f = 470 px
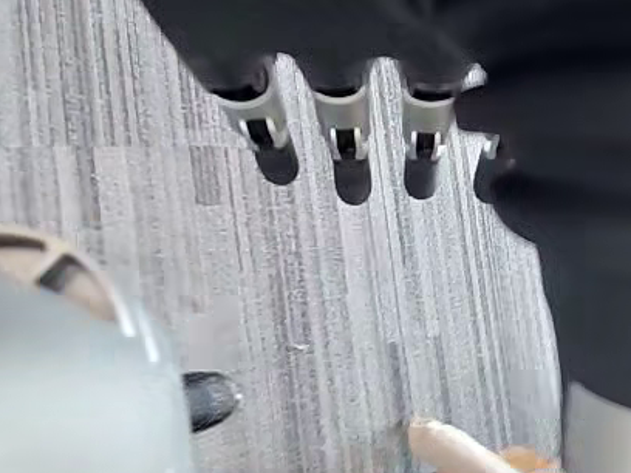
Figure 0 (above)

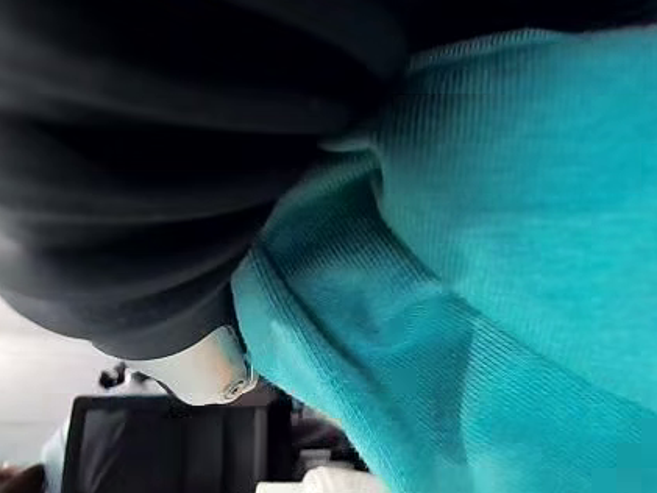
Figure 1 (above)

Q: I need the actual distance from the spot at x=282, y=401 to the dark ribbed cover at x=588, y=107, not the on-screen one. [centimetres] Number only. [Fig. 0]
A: 56.2
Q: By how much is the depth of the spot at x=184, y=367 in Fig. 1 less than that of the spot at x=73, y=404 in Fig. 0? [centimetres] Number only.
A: 7.7
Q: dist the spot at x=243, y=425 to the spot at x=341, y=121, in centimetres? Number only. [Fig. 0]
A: 47.4
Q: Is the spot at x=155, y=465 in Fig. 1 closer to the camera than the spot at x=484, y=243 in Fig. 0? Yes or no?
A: no
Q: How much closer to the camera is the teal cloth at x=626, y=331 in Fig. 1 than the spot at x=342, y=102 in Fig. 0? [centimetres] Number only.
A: 7.4
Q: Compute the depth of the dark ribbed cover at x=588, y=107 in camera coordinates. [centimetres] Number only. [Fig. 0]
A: 4.7
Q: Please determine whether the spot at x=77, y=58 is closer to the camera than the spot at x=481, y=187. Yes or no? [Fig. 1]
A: yes
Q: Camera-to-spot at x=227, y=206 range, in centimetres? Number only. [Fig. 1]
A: 6.0
